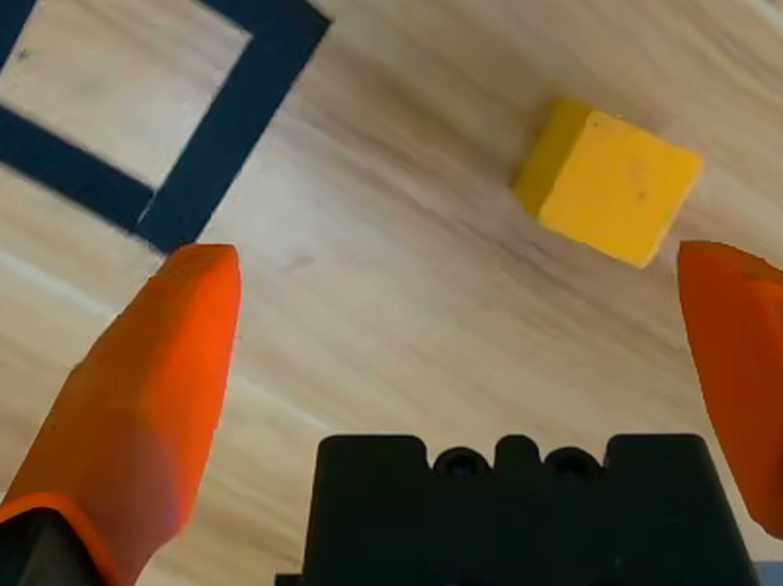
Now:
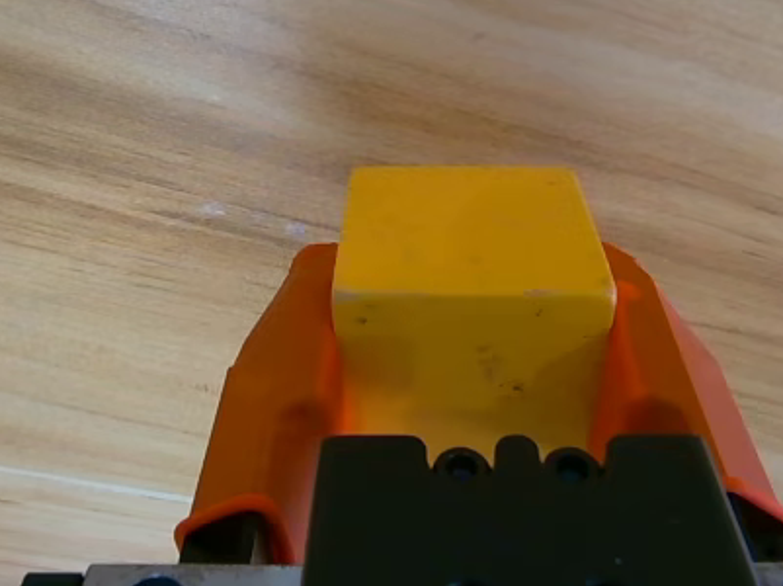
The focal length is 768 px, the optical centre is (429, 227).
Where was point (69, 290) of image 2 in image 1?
[380, 259]
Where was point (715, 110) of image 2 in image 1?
out of view
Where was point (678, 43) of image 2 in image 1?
[778, 194]
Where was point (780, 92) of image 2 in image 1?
out of view
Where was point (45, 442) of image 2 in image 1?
[299, 374]
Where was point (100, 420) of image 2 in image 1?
[346, 365]
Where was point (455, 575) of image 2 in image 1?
on the gripper
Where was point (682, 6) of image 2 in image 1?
out of view
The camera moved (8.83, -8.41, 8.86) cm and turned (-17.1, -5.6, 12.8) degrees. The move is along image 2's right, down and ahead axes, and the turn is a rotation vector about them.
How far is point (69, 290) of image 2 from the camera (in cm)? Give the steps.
In image 1: (380, 259)
Lens distortion: small
With the camera's turn undone = (380, 259) rotated by (17.1, 5.6, -12.8) degrees = (437, 29)
Shift in x = 437 − 69 = 368 px
Pixels from centre = 437 − 429 = 8 px
Depth = (focal length × move right − pixels from centre × move ahead) / shift = (768 × 8.83 − 8 × 8.86) / 368 = (6781.44 − 70.88) / 368 = 6710.56 / 368 = 18.2 cm
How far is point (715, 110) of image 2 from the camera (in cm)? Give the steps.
In image 1: out of view, so can't triangulate
Depth ≈ 16.9 cm
